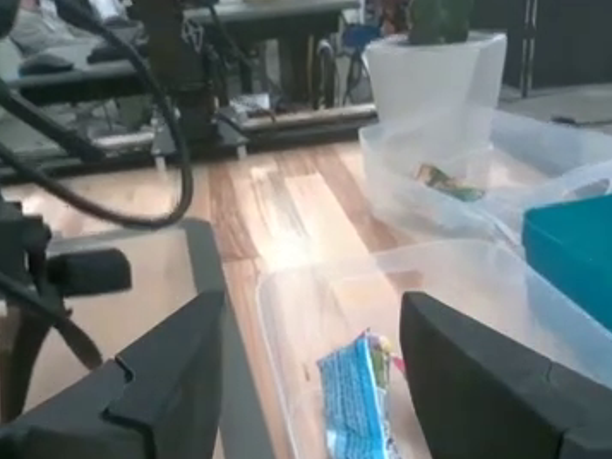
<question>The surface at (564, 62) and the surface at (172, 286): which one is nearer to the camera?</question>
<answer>the surface at (172, 286)</answer>
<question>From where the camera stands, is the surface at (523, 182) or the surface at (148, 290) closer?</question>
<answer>the surface at (148, 290)</answer>
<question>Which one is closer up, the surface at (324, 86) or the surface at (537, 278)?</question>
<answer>the surface at (537, 278)</answer>
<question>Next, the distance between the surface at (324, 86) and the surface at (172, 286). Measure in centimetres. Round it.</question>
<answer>around 118 centimeters</answer>
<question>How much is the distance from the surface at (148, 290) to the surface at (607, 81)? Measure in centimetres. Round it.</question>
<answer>around 378 centimeters</answer>
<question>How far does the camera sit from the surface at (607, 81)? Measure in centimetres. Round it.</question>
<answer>around 352 centimeters</answer>
